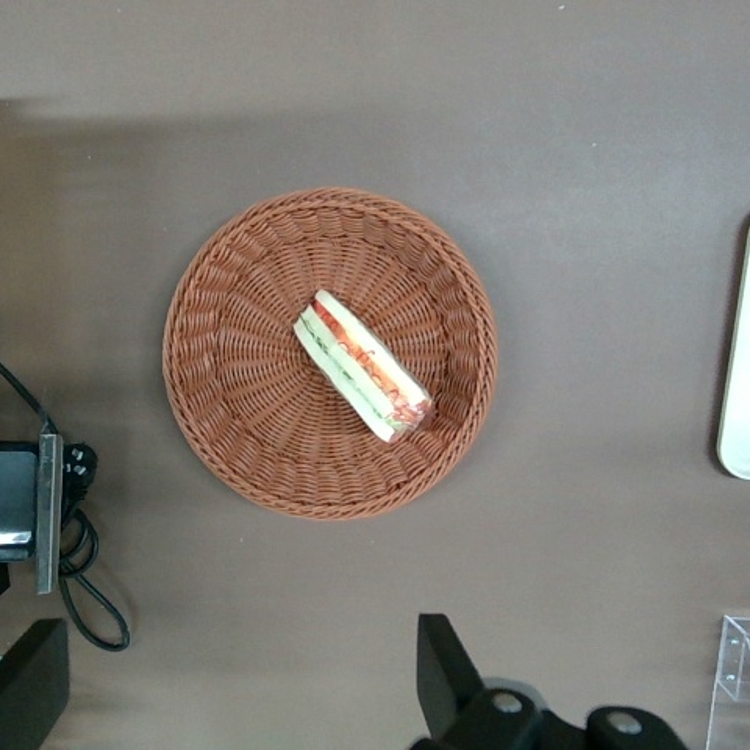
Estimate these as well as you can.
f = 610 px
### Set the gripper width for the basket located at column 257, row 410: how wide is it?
roughly 29.0 centimetres

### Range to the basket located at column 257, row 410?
roughly 58.3 centimetres

